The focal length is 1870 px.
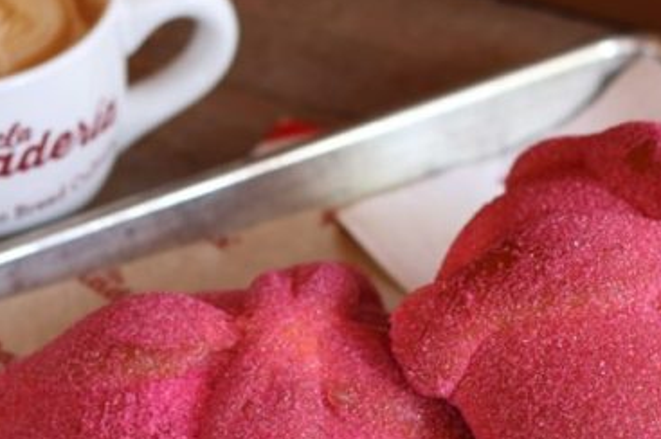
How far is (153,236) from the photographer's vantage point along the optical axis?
0.68 metres

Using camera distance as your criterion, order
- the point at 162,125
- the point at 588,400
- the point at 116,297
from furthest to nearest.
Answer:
the point at 162,125
the point at 116,297
the point at 588,400

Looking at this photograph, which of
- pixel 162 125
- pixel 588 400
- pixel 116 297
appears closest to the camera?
pixel 588 400

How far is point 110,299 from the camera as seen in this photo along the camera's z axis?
0.66 metres

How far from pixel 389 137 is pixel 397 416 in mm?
203

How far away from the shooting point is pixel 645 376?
1.73 ft

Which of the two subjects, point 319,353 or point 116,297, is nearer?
point 319,353

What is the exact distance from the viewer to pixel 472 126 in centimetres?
73

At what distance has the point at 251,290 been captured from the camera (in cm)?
57

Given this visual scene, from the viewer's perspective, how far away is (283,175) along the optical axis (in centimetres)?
70

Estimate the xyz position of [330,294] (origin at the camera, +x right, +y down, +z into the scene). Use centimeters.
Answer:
(0, 2, 57)

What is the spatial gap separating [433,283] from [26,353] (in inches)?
6.3

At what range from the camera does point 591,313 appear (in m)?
0.53

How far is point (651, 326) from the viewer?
0.53m

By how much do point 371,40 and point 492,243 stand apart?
27cm

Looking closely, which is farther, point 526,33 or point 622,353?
point 526,33

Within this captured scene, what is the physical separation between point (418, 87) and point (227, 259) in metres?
0.16

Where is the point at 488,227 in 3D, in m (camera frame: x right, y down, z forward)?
(0.05, 0.00, 0.58)

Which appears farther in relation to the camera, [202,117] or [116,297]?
[202,117]

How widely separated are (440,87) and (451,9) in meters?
0.05

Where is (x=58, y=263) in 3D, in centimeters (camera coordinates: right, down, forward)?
(-10, 2, 66)

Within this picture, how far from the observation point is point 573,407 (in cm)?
52

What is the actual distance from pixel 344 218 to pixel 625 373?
19 centimetres
